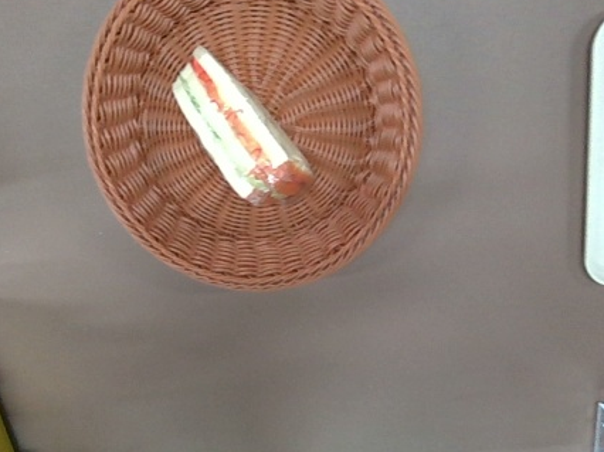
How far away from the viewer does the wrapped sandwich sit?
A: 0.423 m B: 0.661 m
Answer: A: 0.423 m
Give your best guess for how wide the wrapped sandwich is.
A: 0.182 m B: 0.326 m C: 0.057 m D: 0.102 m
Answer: C: 0.057 m
